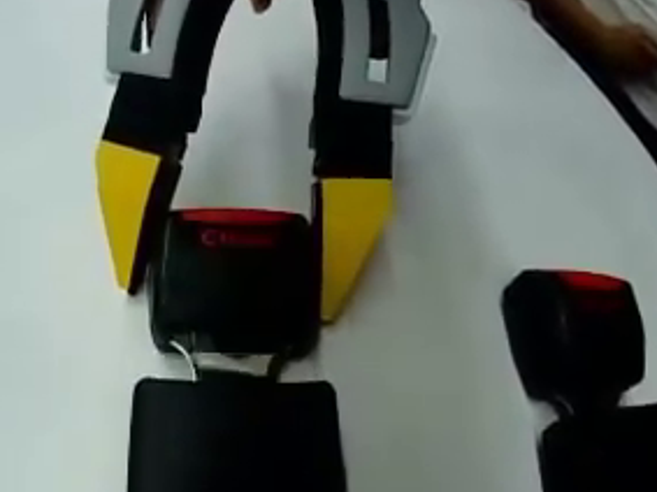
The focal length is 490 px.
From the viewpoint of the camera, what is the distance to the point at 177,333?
0.431ft

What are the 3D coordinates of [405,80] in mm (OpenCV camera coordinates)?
(25, -51, 145)

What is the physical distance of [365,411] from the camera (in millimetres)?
139

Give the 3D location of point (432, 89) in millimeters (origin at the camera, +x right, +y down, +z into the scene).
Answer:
(62, -90, 272)

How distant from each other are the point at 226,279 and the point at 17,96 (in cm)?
17.0

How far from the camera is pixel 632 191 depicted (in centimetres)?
26.1

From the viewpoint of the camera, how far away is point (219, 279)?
0.453 ft

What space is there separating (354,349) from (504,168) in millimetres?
137

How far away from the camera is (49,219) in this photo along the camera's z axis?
0.161 metres

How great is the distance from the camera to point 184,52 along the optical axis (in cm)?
14.3

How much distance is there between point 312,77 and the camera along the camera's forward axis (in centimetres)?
25.4

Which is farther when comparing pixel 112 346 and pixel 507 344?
pixel 507 344

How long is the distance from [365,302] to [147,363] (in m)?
0.073

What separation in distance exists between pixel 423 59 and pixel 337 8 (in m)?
0.030

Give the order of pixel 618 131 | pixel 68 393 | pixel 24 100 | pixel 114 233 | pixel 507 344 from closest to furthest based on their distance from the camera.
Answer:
pixel 68 393 → pixel 114 233 → pixel 507 344 → pixel 24 100 → pixel 618 131

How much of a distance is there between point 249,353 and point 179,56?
0.306 feet

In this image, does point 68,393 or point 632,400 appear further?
point 632,400

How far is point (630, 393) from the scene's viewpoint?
165 millimetres

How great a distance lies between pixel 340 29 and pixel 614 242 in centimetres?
17.2

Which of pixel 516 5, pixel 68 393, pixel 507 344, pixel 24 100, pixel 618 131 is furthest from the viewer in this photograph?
pixel 516 5

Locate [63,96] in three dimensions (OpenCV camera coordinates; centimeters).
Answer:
(-12.6, -7.9, 21.3)

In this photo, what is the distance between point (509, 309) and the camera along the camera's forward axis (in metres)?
0.169

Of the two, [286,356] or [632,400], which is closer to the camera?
[286,356]
